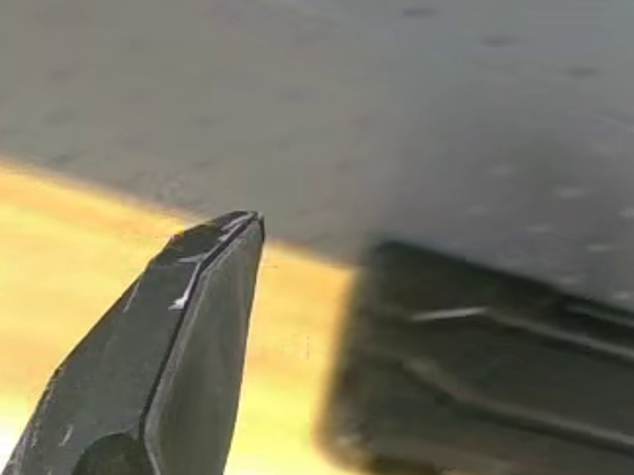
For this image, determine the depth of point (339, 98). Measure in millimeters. 244 millimeters
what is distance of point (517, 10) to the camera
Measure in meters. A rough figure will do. 0.20 meters
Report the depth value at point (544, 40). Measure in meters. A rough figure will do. 0.21 meters
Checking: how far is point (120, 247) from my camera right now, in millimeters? 299 millimeters
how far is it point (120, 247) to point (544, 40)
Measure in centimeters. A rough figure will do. 17 centimeters
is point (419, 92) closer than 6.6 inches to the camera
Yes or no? no
